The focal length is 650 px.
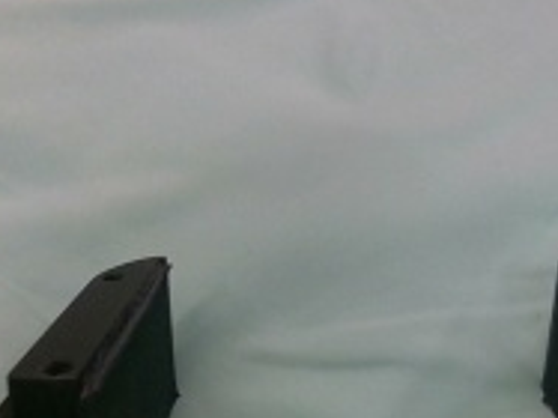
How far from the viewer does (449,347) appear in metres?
0.096

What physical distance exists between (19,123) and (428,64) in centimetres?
8.8

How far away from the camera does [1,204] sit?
0.115 meters

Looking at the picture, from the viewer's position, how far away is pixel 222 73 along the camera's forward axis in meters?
0.148

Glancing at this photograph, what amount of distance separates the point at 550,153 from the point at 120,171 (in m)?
0.081

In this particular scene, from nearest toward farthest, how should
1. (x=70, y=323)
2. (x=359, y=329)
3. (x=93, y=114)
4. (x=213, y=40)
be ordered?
(x=70, y=323) < (x=359, y=329) < (x=93, y=114) < (x=213, y=40)

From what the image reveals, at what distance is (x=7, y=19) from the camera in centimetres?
15.6

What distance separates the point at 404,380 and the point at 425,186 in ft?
0.125

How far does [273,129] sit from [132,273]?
46mm

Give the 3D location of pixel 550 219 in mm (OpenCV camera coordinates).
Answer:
(48, 2, 112)

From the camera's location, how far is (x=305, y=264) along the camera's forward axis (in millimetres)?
105

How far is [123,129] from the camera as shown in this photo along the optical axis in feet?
0.418

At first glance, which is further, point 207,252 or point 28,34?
point 28,34

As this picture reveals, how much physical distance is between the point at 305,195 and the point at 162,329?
0.037 m

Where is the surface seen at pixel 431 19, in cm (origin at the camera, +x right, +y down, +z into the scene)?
(3.6, -4.5, 15.7)

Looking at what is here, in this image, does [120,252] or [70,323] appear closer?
[70,323]

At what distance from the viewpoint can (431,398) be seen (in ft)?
0.302

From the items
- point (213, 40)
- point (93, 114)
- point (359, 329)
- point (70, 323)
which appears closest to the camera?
point (70, 323)

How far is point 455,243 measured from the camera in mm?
109

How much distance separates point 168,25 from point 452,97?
6.8 centimetres

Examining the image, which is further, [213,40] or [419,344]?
[213,40]

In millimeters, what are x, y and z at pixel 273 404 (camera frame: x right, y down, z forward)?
(-1, 29, 93)

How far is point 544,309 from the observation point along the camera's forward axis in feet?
0.329
